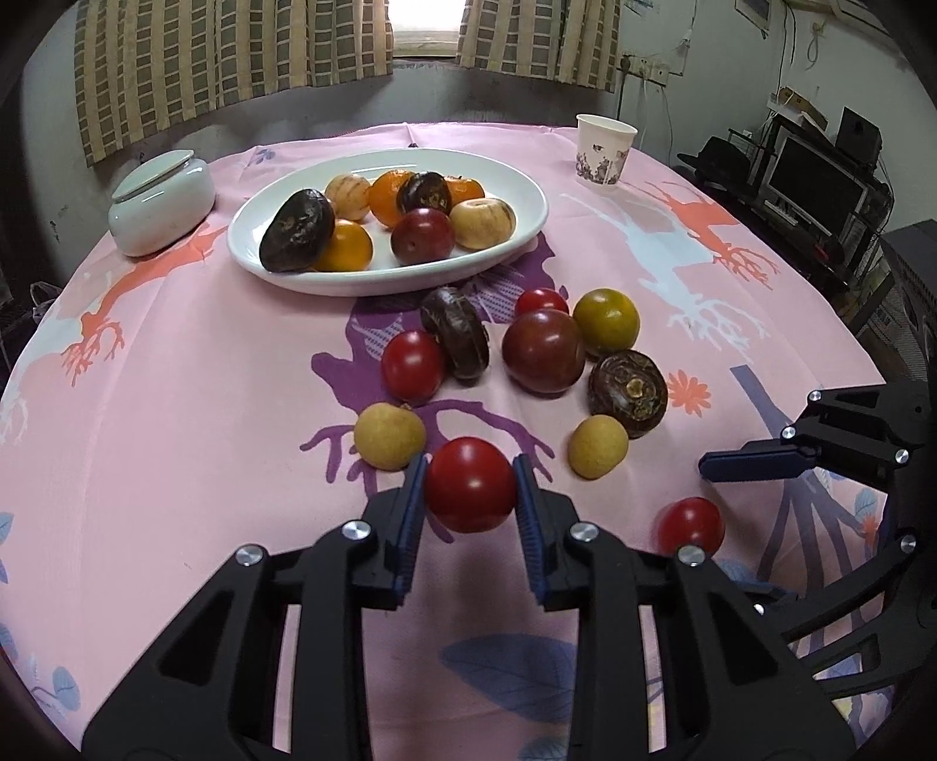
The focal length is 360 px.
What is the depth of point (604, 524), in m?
0.134
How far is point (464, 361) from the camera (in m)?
0.157
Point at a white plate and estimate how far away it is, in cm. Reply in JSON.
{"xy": [502, 181], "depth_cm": 30.3}
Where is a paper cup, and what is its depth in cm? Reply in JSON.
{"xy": [607, 141], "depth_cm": 31.3}
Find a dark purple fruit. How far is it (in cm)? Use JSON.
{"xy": [297, 236], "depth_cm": 15.8}
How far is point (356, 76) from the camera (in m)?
0.594
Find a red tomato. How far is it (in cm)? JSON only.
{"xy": [469, 487], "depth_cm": 10.2}
